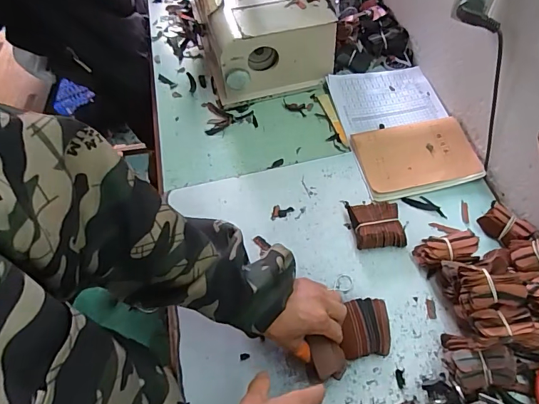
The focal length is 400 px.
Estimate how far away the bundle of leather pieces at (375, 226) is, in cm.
63.1
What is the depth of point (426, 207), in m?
0.67
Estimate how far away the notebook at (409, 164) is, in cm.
72.2
